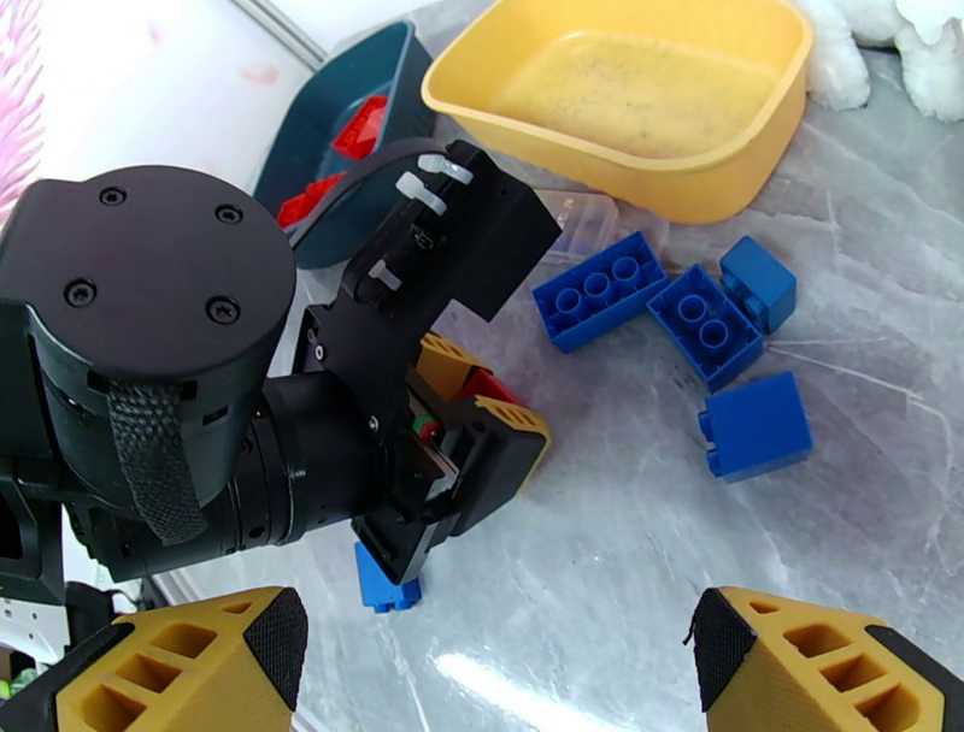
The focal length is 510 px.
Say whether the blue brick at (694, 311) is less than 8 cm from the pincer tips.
no
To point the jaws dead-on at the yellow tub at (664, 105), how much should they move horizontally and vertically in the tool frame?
10.5 cm to the right, then 10.7 cm up
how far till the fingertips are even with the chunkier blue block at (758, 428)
about 8.6 cm
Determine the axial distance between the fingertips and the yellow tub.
about 26.5 cm
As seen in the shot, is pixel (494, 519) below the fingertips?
no
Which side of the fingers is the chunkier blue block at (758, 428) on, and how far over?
9.7 cm to the right
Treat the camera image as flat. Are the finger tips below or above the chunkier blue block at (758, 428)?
below
